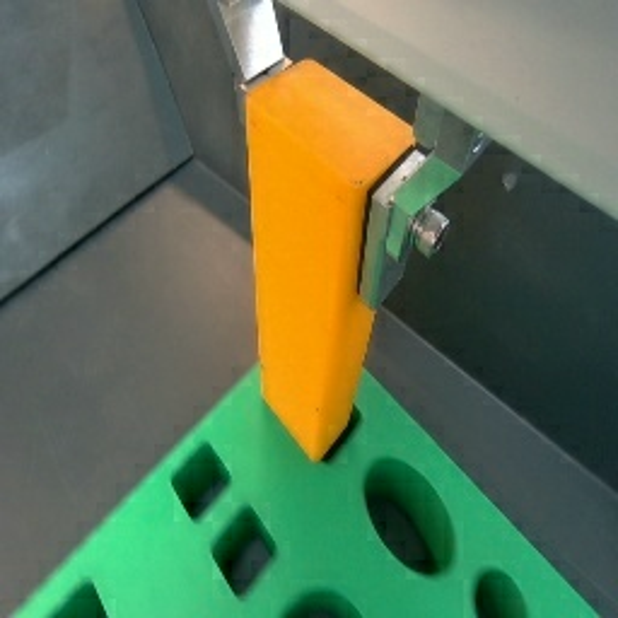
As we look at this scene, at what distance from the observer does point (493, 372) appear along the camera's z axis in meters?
0.29

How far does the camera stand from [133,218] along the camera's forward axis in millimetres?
387

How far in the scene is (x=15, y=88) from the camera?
346 mm

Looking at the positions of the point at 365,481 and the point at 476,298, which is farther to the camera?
the point at 476,298

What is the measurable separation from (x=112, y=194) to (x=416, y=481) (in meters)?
0.35

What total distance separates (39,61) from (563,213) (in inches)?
17.77

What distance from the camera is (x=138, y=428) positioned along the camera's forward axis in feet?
0.91

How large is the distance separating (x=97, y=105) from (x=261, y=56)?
0.34 metres

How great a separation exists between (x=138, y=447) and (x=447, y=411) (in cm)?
23.1

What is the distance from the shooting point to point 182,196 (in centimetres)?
40.3

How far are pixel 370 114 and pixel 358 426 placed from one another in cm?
15.3

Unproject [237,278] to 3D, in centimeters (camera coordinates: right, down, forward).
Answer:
(-5.9, -2.1, 34.9)

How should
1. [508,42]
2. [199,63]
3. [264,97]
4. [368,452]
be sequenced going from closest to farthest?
[508,42]
[264,97]
[368,452]
[199,63]

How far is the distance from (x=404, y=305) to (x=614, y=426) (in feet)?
0.50

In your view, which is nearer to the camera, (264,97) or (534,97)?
(534,97)

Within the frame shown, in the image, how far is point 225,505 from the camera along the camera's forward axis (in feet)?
0.68

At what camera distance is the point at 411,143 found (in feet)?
0.36

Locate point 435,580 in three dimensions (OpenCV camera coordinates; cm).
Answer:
(6.8, 10.4, 19.0)

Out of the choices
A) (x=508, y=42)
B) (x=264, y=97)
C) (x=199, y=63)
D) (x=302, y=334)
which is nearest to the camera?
(x=508, y=42)

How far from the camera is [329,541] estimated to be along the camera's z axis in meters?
0.20

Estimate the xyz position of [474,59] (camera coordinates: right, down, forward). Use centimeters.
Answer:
(3.2, -3.4, 6.9)

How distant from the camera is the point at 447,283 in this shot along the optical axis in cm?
29.2

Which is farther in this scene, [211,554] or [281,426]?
[281,426]
